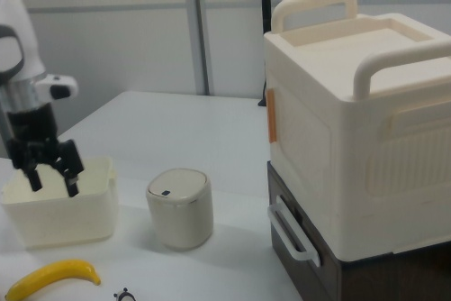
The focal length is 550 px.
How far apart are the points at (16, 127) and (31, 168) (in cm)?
11.4
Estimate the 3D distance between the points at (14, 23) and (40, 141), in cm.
19.7
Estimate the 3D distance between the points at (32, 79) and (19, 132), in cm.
9.5
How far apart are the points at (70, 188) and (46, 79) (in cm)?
19.1
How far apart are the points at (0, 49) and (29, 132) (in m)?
0.160
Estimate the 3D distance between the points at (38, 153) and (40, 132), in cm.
4.4
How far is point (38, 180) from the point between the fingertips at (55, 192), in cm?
4.7
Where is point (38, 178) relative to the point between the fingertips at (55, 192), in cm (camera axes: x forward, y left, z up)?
1.8, 3.7, 2.6
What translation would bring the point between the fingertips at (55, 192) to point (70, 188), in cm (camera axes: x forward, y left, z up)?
-3.8, -3.7, 0.5
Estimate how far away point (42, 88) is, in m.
0.886
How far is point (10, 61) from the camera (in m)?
0.805
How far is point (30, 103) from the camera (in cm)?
88.5
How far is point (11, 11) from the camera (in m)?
0.827
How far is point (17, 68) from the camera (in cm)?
83.0
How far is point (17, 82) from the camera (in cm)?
86.5
